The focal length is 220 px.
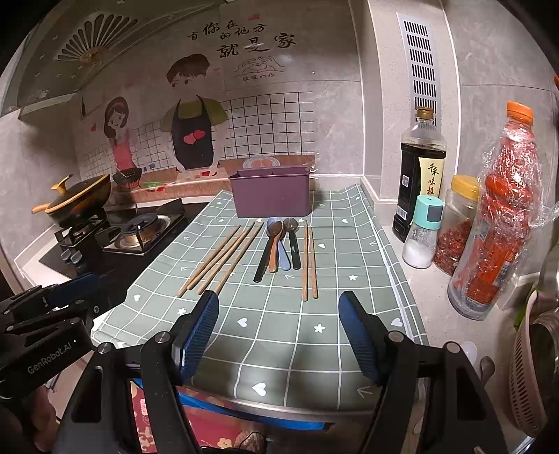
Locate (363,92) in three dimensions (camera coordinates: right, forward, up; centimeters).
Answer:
(23.7, 46.7, 40.7)

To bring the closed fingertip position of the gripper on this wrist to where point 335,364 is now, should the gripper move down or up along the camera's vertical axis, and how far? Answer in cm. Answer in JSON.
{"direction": "down", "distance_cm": 9.3}

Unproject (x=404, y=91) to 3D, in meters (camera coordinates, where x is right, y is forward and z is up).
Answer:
(0.251, 0.301, 0.293)

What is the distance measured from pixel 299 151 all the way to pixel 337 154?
4.53 inches

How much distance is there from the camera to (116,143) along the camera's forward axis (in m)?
0.668

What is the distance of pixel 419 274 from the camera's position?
11.96 inches

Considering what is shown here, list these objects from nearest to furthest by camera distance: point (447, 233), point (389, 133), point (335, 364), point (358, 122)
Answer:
1. point (335, 364)
2. point (447, 233)
3. point (389, 133)
4. point (358, 122)

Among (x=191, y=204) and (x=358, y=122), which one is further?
(x=191, y=204)

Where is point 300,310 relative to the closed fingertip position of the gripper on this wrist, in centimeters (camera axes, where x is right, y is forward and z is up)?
(2.9, 14.8, -6.1)

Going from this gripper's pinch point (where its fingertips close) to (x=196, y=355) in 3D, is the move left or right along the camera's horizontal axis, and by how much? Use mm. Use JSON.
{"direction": "left", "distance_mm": 36}

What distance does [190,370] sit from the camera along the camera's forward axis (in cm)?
6.9

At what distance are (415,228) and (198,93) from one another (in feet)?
2.288

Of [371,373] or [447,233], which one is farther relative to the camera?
[447,233]

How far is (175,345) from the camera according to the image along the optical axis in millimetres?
70

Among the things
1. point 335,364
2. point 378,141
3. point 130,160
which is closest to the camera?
point 335,364

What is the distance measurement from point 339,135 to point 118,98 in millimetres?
880

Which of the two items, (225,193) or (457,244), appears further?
(225,193)

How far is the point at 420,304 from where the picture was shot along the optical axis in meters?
0.254

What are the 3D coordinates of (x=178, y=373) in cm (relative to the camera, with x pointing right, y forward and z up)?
(-3.7, 6.2, -5.0)

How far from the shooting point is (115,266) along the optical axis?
391mm

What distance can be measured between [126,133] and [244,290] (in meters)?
0.831

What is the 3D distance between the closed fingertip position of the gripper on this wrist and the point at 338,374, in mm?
119

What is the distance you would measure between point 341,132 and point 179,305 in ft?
1.921

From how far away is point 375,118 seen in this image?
0.404 m

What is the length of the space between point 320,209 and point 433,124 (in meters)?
0.348

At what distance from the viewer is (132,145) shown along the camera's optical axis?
0.666 metres

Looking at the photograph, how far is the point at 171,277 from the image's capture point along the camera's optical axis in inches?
13.97
